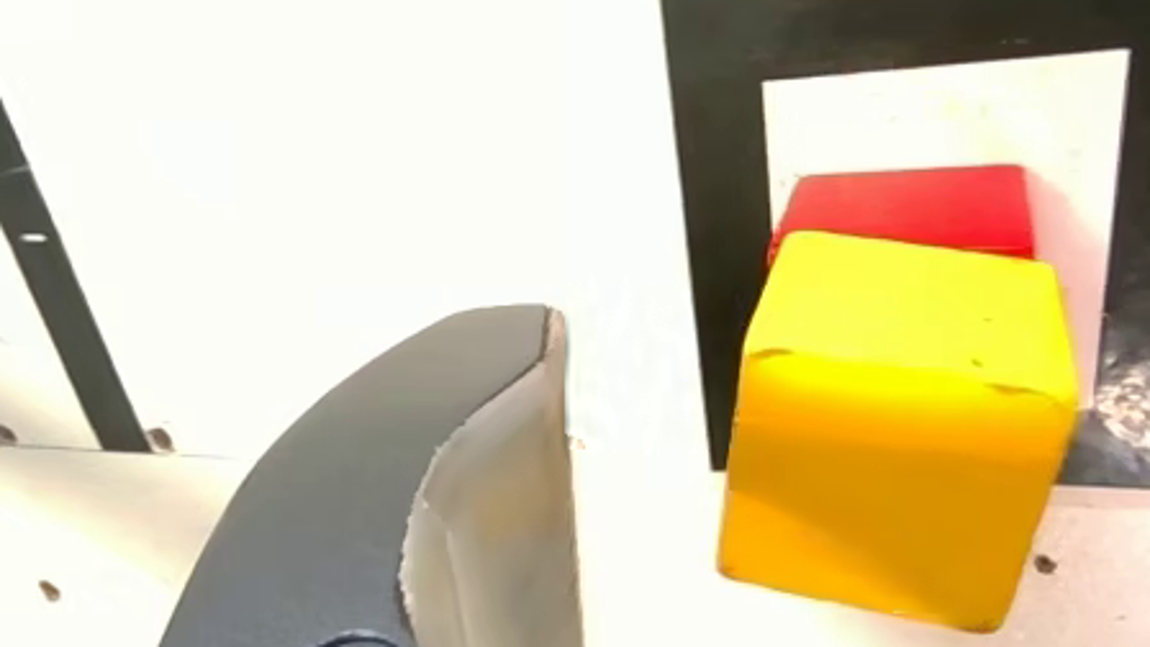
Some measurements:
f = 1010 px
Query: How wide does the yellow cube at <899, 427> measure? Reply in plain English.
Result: To grasp the yellow cube at <899, 427>, the gripper must open about 3.9 centimeters.
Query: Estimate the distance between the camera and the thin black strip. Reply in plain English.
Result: The depth of the thin black strip is 25.9 centimeters.
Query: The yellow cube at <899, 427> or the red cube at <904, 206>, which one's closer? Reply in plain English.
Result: From the camera's viewpoint, the closer of the red cube at <904, 206> and the yellow cube at <899, 427> is the yellow cube.
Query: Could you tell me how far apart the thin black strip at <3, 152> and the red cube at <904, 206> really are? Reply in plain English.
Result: The real-world distance between the thin black strip and the red cube at <904, 206> is approximately 22.4 centimeters.
